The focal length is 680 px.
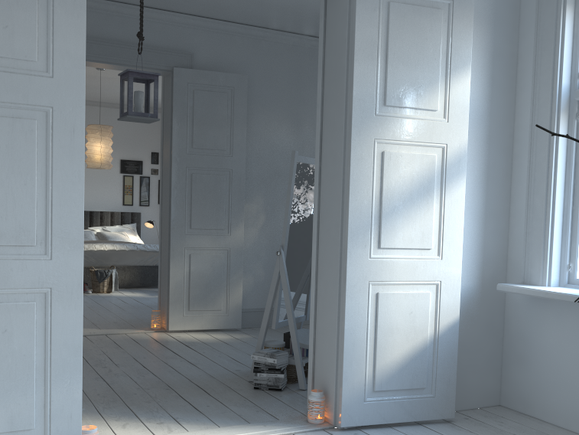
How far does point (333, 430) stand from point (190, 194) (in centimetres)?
321

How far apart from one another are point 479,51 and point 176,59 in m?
3.13

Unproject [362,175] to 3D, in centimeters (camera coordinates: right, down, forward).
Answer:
(37, -21, 340)

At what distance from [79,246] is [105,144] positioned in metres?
6.00

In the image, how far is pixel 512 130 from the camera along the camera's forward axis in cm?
395

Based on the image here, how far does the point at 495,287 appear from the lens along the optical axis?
12.8 ft

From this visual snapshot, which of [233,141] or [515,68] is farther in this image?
[233,141]

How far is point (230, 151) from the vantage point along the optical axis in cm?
624

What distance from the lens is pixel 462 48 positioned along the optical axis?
3.56 meters

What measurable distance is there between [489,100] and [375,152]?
892 mm

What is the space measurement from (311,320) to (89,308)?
4446 mm

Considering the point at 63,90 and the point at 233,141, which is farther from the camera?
the point at 233,141

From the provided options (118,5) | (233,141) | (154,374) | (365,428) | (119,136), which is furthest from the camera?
(119,136)

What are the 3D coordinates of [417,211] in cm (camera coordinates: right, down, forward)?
(66, -3, 350)

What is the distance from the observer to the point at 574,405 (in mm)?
3470

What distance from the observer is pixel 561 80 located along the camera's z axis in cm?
360

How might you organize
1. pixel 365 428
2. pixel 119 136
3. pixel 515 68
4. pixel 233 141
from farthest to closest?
pixel 119 136, pixel 233 141, pixel 515 68, pixel 365 428

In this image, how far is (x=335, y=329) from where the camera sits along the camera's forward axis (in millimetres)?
3469

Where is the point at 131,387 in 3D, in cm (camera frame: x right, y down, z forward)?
(-97, 104, 416)

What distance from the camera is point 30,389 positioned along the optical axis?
8.93ft

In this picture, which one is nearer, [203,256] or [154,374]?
[154,374]

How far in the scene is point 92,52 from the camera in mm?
5805

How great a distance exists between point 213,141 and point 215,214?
2.14ft
